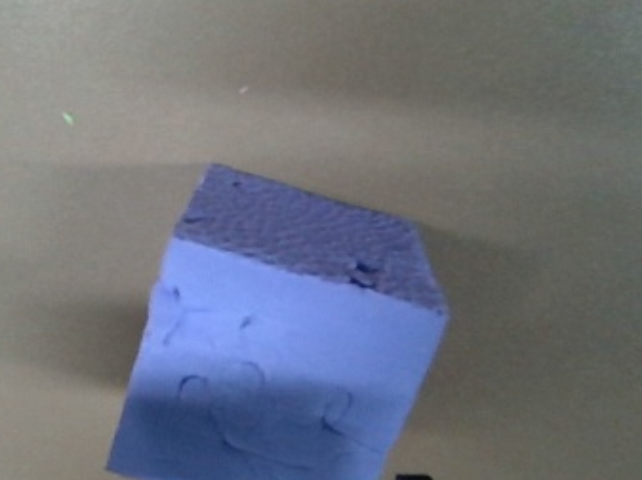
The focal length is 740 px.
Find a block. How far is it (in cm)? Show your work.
Pixel: (296, 328)
Endpoints: (150, 314), (416, 393)
Size in the image = √((416 − 150)² + (393 − 314)²) = 277 px
Actual size ≈ 5.8 cm
Depth = focal length × actual size ÷ size in the image = 740 × 5.8 ÷ 277 = 15.5 cm
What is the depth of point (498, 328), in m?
0.211
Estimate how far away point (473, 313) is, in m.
0.211
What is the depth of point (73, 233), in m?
0.215
